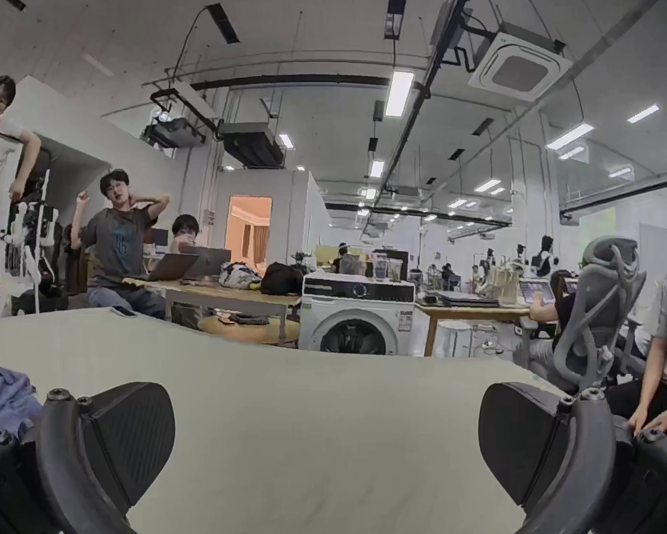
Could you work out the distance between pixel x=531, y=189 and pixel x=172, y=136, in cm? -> 834.6 cm
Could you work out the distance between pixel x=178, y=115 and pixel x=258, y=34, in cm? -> 241.1 cm
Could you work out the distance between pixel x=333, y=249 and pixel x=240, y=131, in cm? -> 412.2 cm
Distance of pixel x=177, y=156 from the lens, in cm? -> 559.4 cm
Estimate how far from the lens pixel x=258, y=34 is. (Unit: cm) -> 392.4 cm
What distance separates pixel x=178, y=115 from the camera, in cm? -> 466.0 cm
